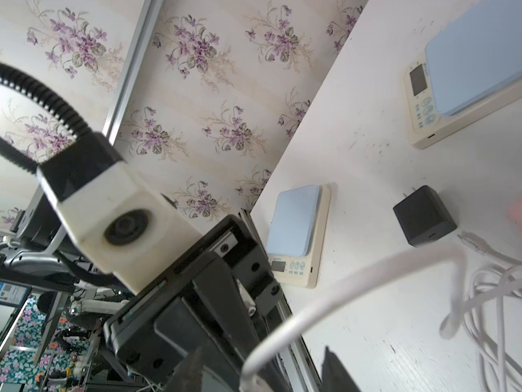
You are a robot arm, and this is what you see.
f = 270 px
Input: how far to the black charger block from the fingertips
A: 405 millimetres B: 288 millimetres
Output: B
